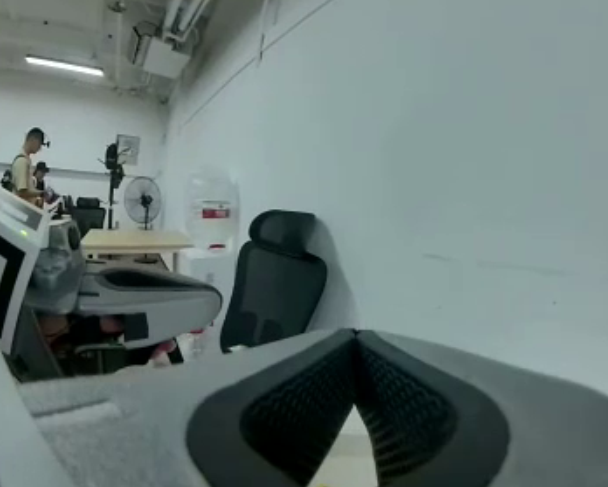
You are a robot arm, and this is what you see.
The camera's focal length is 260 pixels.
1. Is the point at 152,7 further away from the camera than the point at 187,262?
yes
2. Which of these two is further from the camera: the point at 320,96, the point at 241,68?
the point at 241,68
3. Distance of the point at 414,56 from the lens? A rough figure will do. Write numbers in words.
sixty-four centimetres
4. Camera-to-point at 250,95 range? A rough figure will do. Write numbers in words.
one hundred fifty-three centimetres
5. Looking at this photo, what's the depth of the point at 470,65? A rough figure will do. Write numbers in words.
fifty-one centimetres
